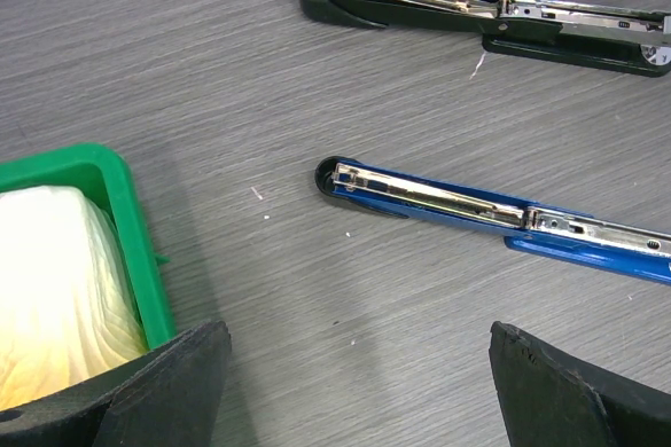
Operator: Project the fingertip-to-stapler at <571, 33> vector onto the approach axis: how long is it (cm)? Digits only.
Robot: 26
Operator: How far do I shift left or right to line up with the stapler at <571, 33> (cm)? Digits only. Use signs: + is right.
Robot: 15
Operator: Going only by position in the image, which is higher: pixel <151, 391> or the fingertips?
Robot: the fingertips
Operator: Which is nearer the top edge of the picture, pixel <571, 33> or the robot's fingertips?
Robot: pixel <571, 33>
